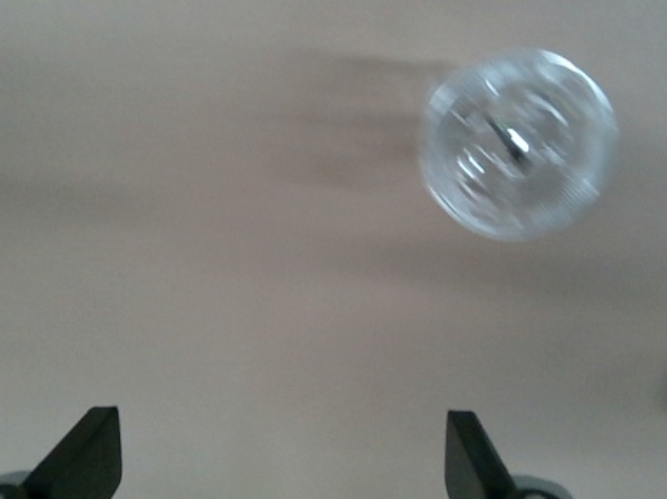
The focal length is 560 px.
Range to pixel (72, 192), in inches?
Roughly 17.6 in from the viewpoint.
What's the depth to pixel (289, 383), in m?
About 0.524 m from the camera.
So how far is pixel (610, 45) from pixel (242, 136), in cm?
Around 28.4 cm.
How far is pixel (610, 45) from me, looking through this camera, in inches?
Maybe 15.8 in.
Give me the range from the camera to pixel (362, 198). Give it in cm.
Somewhere near 45.0 cm.
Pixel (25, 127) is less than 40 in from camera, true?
yes
